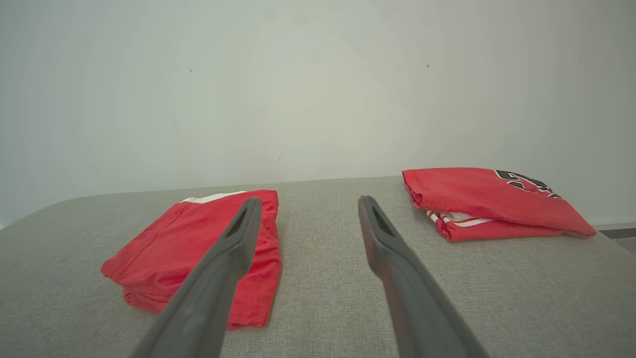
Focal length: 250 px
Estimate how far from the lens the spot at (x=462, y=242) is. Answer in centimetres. ~29.0 centimetres.
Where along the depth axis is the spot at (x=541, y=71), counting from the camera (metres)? ~0.550 metres.
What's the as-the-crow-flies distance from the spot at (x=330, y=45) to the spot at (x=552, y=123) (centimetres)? ~59.1 centimetres.
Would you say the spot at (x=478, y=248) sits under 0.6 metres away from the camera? Yes.
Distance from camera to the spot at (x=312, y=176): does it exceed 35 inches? No.
